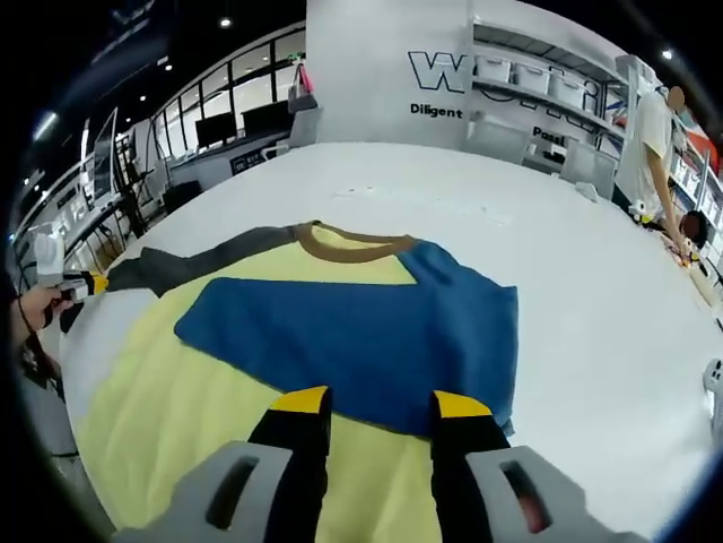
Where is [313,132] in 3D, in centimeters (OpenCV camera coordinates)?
(-53.3, -129.3, 170.2)

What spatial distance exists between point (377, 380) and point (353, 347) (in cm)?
3.1

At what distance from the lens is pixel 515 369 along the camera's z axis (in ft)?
0.432

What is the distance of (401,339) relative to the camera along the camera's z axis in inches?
6.60

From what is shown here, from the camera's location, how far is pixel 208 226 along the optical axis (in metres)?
0.339

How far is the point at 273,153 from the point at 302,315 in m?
2.323

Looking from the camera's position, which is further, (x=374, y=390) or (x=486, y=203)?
(x=486, y=203)

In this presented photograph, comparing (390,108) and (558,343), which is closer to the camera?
(558,343)

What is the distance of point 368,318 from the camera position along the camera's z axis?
0.184 metres

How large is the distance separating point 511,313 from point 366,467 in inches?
6.09

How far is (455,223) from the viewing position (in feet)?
1.016

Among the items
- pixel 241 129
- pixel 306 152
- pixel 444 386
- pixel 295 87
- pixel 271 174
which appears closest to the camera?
pixel 444 386

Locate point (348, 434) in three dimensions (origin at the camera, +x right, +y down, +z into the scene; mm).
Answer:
(-16, 88, 119)

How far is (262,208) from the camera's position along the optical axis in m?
0.369

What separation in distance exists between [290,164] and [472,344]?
27.49 inches

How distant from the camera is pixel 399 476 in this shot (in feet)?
0.322

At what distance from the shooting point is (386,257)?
240mm

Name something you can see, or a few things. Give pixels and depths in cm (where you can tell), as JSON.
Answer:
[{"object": "garment", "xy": [170, 396]}, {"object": "brown collar", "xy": [350, 240], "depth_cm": 26.8}, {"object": "blue panel", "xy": [362, 334], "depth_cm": 17.3}, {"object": "white tabletop", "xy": [542, 226], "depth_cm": 31.7}]
